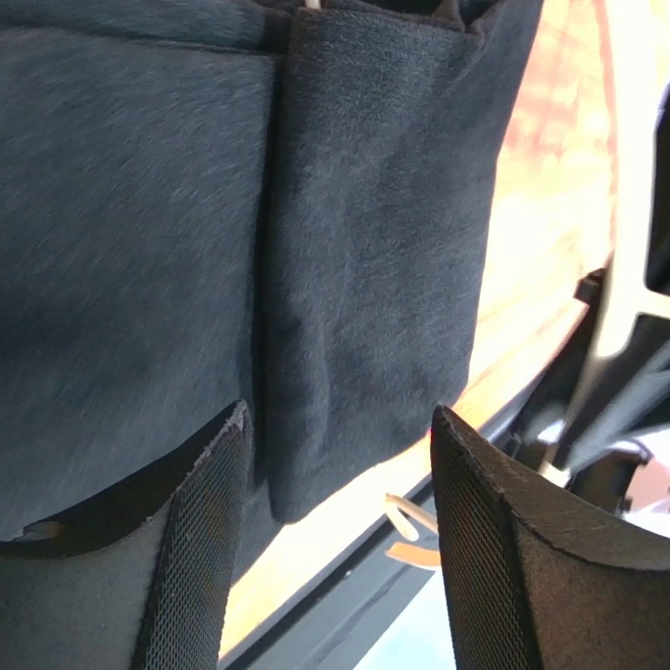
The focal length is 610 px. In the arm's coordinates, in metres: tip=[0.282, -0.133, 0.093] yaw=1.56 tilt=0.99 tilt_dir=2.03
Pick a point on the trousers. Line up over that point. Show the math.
Trousers: at (19, 252)
Where the gripper would land: (198, 355)
Offset right in the picture ≈ -0.045 m
Offset up in the picture ≈ 0.046 m
Picture right, in the arm's axes = (cos(yaw), sin(yaw)) = (cos(1.56), sin(1.56)) = (0.011, 1.000)
Picture up, in the arm's axes = (-sin(yaw), cos(yaw)) = (-1.000, 0.011)
Move = offset right * picture right + offset up * picture up = -0.045 * (0.011, 1.000) + 0.046 * (-1.000, 0.011) = (-0.046, -0.044) m
Goal = tip + move = (0.282, -0.133) + (-0.046, -0.044) = (0.236, -0.177) m
Length of the move = sqrt((-0.046)^2 + (-0.044)^2) = 0.064 m
Lined up to begin with (within 0.02 m)? 0.064 >= 0.02, so no
